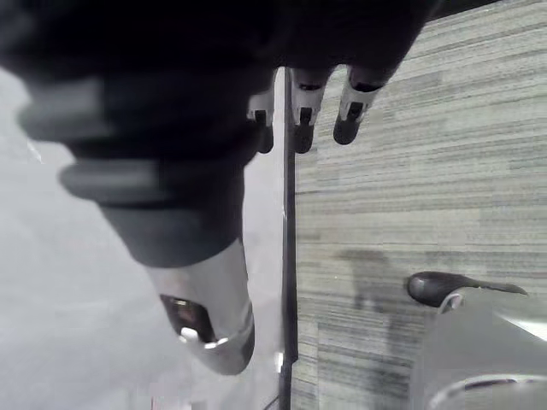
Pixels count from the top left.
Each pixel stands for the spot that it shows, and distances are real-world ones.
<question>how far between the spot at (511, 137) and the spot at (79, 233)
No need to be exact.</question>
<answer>740 millimetres</answer>
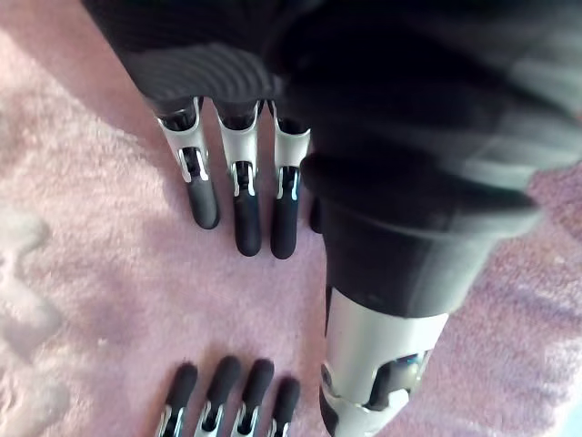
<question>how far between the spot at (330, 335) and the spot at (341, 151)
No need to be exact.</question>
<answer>67 millimetres</answer>
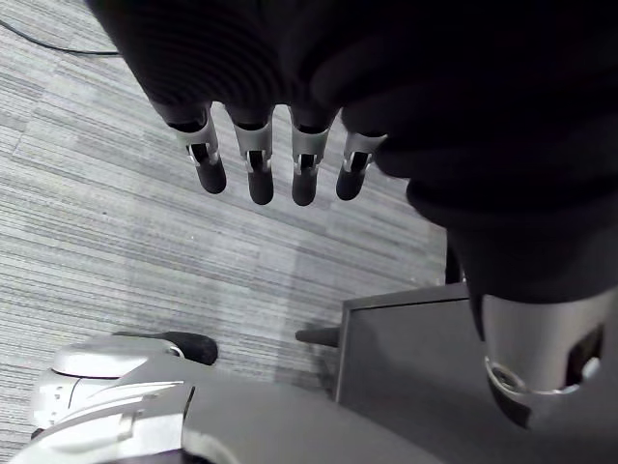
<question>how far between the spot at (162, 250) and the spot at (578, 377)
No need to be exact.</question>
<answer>618 millimetres</answer>
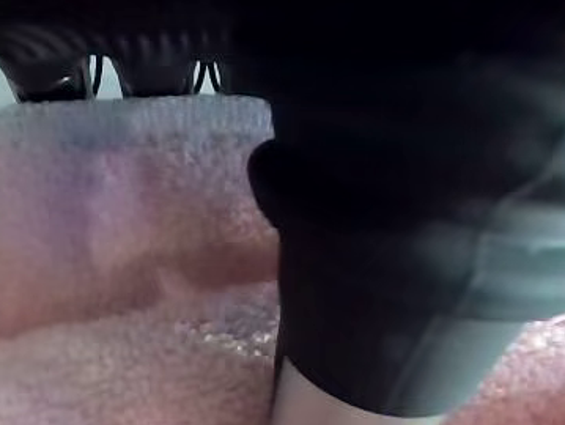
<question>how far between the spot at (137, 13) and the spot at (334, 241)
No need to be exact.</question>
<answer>48 millimetres</answer>
